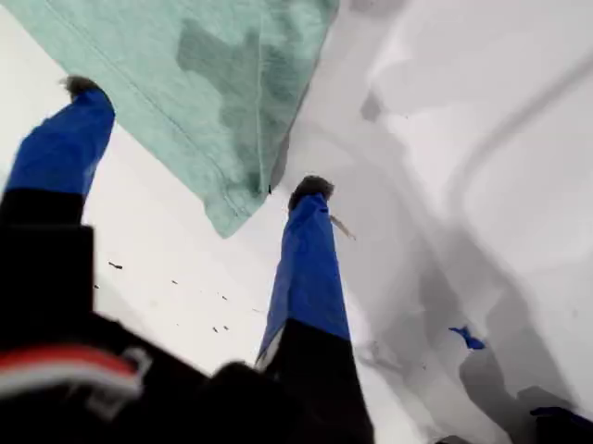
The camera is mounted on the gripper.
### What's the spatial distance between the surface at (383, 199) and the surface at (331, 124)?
Roughly 3.2 centimeters

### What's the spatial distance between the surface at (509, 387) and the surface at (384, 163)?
Roughly 10.3 centimeters

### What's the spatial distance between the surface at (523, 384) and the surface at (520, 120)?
Roughly 10.4 centimeters

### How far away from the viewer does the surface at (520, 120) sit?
Roughly 12.9 centimeters

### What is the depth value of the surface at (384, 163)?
Roughly 15.1 centimeters

